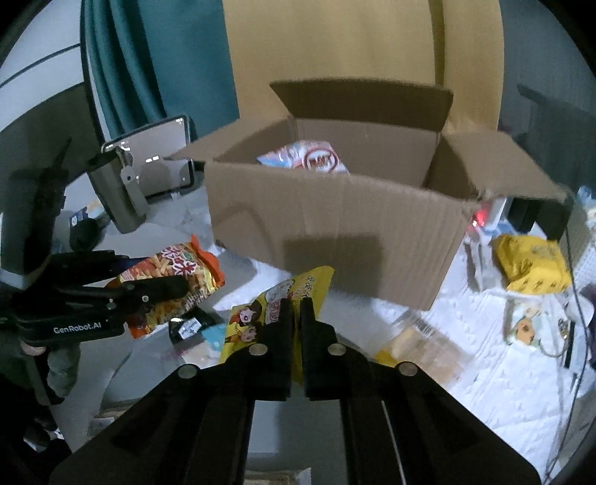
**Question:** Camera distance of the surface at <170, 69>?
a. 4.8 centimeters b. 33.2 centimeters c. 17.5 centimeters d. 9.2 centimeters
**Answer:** b

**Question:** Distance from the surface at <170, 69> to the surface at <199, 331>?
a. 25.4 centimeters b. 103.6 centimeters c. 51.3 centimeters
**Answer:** c

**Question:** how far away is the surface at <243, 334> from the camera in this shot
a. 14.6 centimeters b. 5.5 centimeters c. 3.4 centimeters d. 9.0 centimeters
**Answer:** a

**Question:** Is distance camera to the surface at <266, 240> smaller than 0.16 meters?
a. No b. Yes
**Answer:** a

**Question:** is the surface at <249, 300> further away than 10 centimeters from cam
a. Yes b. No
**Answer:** a

